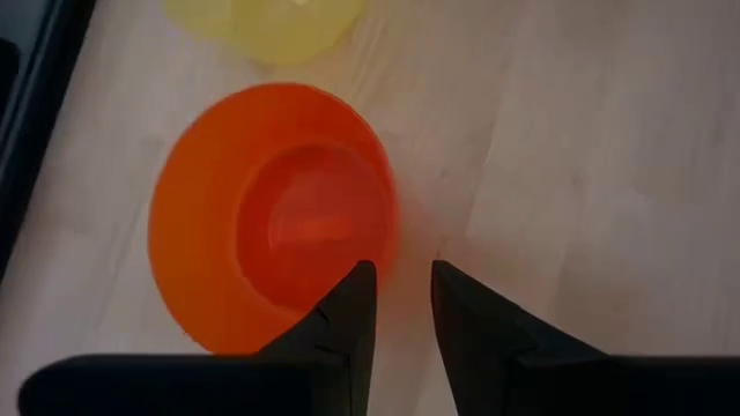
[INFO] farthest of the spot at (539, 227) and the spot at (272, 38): spot at (272, 38)
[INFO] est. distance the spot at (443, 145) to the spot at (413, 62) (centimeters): 5.0
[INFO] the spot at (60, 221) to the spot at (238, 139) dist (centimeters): 16.7
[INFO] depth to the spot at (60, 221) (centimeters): 25.5
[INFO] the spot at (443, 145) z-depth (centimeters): 19.1
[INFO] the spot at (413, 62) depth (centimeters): 20.3
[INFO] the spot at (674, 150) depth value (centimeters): 16.2
